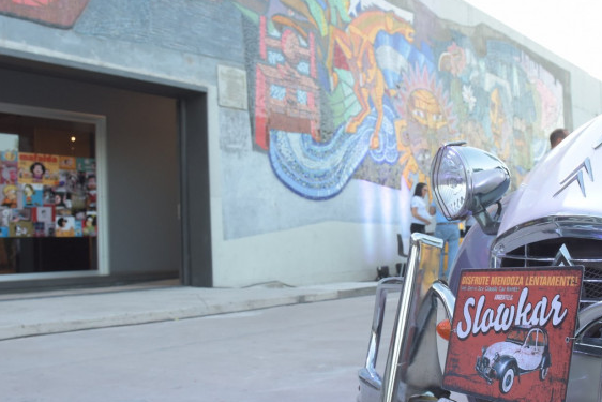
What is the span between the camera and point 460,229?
11.4m

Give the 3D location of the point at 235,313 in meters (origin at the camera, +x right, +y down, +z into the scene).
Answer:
(-0.77, 1.32, 8.68)

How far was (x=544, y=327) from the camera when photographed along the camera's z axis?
5.65ft

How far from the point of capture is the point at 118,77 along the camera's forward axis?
9761 millimetres

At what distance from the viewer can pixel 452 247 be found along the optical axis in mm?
11301

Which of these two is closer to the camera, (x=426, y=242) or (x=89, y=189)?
(x=426, y=242)

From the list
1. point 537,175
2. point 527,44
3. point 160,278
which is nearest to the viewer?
point 537,175

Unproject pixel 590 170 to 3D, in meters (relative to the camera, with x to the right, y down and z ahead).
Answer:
(0.80, -0.08, 1.99)

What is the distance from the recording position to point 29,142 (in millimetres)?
11148

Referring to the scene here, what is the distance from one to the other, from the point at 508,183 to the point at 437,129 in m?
14.2

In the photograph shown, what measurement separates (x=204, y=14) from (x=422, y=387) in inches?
370

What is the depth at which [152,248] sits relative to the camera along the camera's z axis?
1299 centimetres

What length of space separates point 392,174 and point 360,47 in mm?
2543

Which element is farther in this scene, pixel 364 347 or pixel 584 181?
pixel 364 347

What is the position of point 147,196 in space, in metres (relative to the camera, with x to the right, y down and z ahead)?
(-2.67, -0.07, 12.96)

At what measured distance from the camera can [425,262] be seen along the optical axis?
87.7 inches

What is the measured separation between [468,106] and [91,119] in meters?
9.44

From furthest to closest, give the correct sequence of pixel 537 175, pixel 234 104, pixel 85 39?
1. pixel 234 104
2. pixel 85 39
3. pixel 537 175

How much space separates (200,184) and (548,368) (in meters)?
9.38

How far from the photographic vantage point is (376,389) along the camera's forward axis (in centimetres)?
226

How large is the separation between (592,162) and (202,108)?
9168mm

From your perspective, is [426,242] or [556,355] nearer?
[556,355]

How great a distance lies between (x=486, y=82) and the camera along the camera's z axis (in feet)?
61.5
